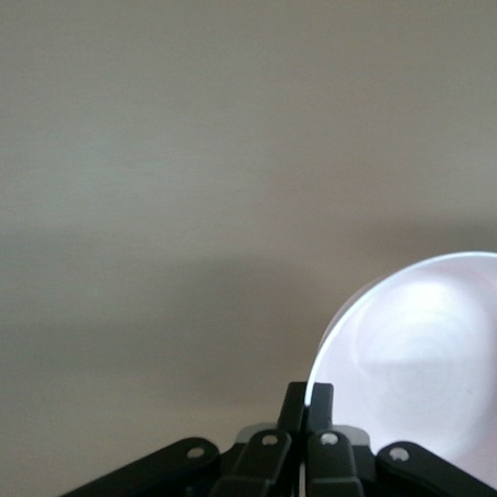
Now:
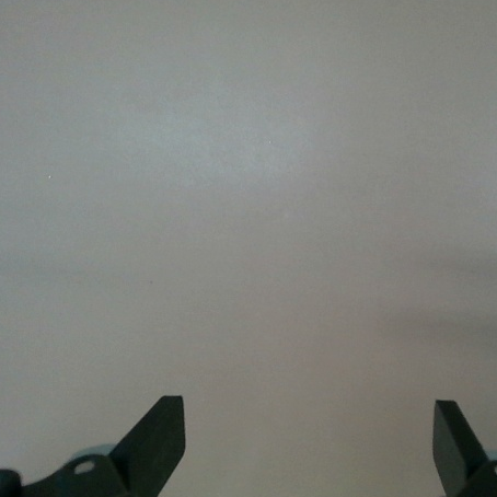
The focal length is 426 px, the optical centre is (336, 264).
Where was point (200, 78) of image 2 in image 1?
out of view
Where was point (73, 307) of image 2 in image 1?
out of view
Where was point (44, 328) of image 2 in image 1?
out of view
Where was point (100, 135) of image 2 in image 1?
out of view
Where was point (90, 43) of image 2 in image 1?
out of view
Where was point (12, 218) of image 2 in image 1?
out of view
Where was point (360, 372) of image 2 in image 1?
out of view
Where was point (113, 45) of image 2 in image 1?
out of view
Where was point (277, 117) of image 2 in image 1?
[40, 126]
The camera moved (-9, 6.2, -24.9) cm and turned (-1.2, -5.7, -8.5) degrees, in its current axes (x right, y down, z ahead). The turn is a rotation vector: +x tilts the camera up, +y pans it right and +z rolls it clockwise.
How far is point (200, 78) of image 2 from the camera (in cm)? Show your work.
Match in image 1: out of view, so can't triangulate
Depth by eye ≈ 57.6 cm
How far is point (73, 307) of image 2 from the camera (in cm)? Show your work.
Match in image 1: out of view, so can't triangulate
Depth by eye ≈ 63.9 cm
